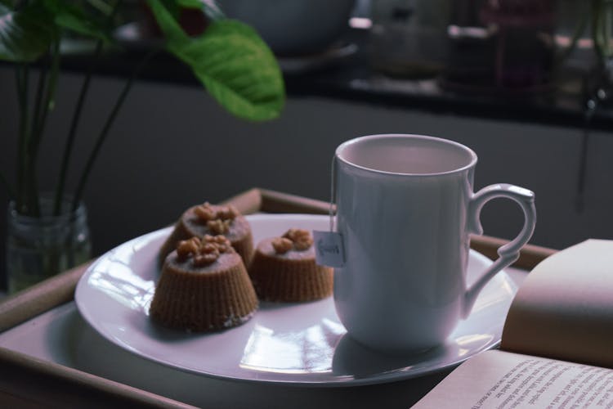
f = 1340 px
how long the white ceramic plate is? Roughly 242 mm.
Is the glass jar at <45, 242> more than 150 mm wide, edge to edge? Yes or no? no
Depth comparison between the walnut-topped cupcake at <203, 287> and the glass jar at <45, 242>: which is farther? The glass jar, it's more distant.
